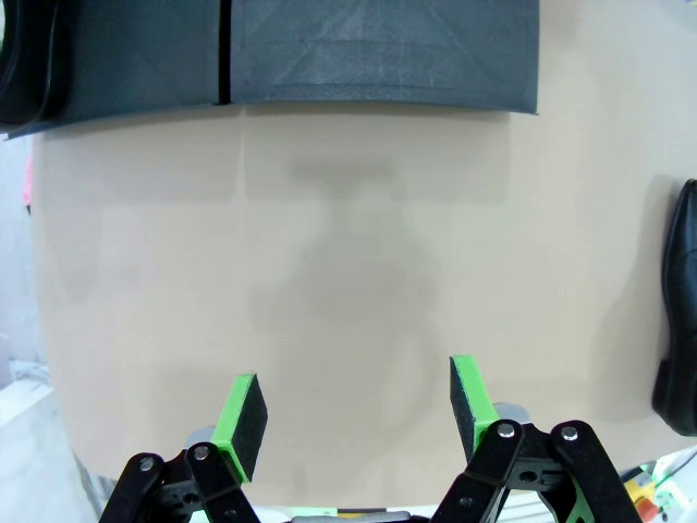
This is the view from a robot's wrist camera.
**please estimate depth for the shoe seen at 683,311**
297 mm

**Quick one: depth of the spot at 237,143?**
306 mm

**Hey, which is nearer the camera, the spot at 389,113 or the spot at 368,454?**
The spot at 389,113

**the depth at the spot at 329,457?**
350 mm

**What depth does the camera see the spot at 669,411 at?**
312 mm

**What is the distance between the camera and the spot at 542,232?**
319 mm

